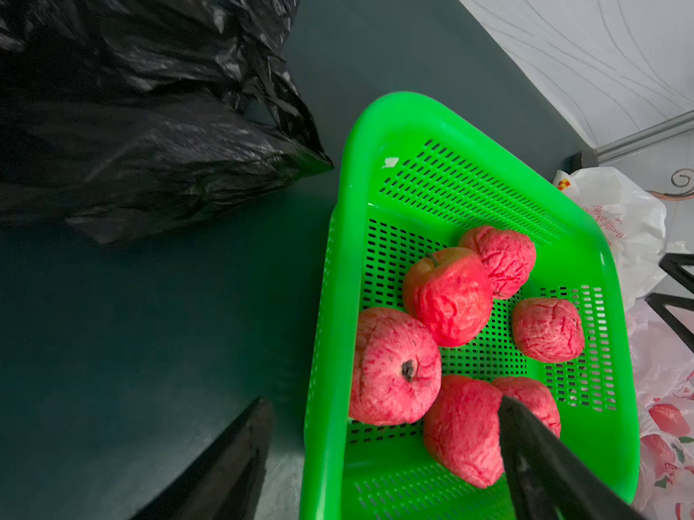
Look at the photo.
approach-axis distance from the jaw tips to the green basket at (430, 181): 17.9 centimeters
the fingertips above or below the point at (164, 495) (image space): above
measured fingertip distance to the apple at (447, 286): 12.9 centimeters
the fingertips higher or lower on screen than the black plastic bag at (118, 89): lower
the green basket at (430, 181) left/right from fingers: right 3.6 centimeters
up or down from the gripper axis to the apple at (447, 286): down
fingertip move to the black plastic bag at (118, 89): left 12.7 centimeters / up 9.1 centimeters / forward 9.2 centimeters
